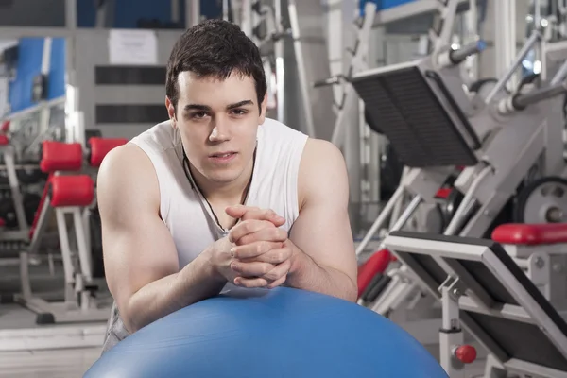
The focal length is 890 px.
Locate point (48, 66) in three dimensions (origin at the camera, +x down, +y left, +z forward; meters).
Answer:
(-1.14, 2.18, 8.28)

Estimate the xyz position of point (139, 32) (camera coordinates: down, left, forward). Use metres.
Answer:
(-1.19, 1.10, 6.79)

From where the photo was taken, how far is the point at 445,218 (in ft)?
12.5

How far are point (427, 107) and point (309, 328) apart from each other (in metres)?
2.27

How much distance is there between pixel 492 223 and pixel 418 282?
52 centimetres

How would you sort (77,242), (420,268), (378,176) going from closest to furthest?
(420,268) → (77,242) → (378,176)

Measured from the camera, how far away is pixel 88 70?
6.71 metres

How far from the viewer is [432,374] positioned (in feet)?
4.43

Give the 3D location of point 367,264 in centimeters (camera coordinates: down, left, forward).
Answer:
(31, -35, 368)

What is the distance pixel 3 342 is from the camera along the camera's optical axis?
3.85m

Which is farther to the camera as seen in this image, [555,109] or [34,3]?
[34,3]

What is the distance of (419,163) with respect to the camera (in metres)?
3.69

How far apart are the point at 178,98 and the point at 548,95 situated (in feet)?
7.00

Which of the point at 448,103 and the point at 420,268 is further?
the point at 448,103

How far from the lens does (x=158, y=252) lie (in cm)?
160

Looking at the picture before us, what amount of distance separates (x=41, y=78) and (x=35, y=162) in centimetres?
201

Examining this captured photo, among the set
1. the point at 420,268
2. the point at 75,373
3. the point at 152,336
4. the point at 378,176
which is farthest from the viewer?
the point at 378,176

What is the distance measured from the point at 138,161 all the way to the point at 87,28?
17.6 feet

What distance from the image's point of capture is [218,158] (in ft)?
5.12

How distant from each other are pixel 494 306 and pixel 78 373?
1653mm

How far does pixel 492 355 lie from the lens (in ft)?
8.82

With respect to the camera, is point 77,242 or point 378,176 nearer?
point 77,242

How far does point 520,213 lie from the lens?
347 cm
